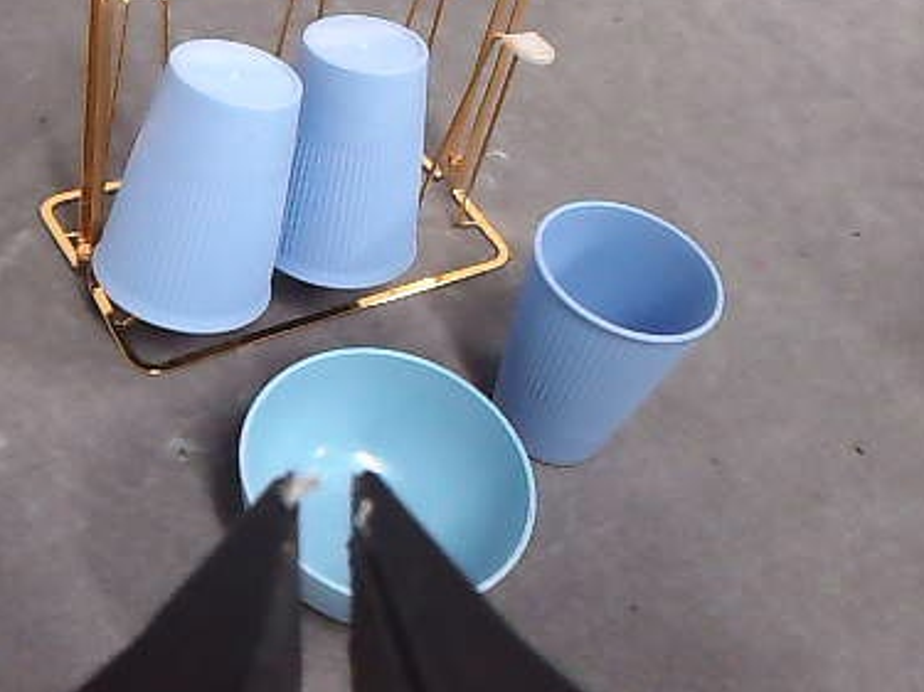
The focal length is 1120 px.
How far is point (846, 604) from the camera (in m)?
0.507
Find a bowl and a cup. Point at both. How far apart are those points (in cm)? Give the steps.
Bowl: pixel (348, 412), depth ~ 48.7 cm
Cup: pixel (622, 291), depth ~ 52.1 cm
Difference across the image ~ 13.8 cm
Depth difference = 52.1 - 48.7 = 3.4 cm
Distance = sqrt(difference across the image**2 + depth difference**2) = sqrt(13.8**2 + 3.4**2) = 14.2 cm
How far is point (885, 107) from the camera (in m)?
0.838
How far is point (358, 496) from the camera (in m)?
0.116
